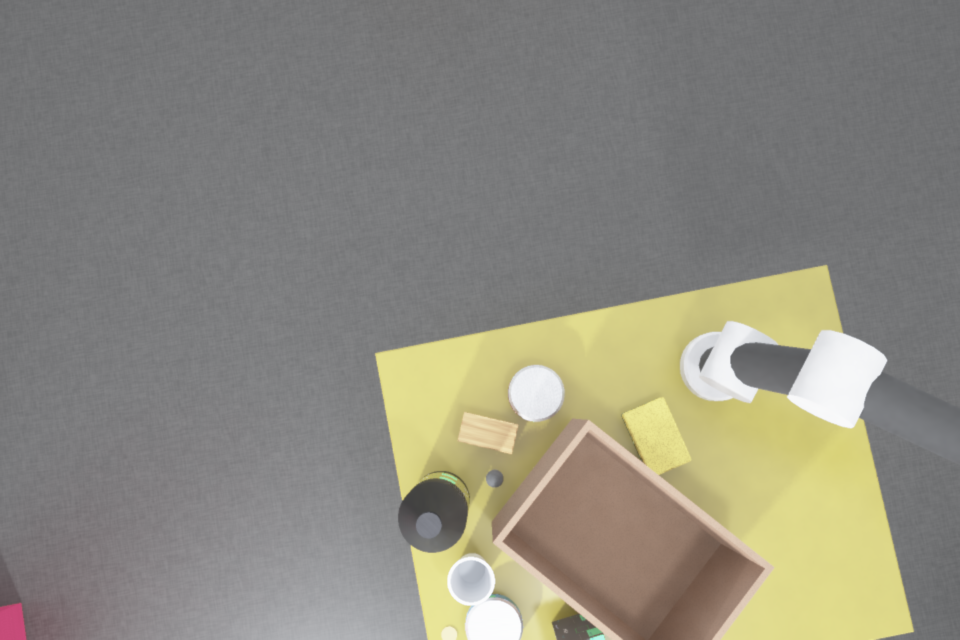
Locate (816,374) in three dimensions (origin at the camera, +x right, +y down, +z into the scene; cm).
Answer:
(38.3, 6.2, 102.5)

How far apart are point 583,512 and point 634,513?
7.7 centimetres

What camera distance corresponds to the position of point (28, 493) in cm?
212.1

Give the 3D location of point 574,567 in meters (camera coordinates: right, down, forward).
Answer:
(0.143, 0.374, 1.362)

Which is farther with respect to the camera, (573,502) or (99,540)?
(99,540)

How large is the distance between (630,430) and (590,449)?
0.069 meters

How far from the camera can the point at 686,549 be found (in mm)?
1364

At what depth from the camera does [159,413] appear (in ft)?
7.014

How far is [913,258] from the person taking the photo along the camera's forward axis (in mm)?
2166

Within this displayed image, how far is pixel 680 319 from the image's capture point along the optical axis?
55.21 inches

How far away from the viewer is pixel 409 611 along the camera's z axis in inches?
82.24

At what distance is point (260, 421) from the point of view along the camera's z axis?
213.5 cm

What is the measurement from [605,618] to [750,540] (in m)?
0.292

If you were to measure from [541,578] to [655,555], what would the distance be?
0.286 meters

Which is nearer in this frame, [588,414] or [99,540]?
[588,414]

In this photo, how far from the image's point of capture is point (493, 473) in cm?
135.6
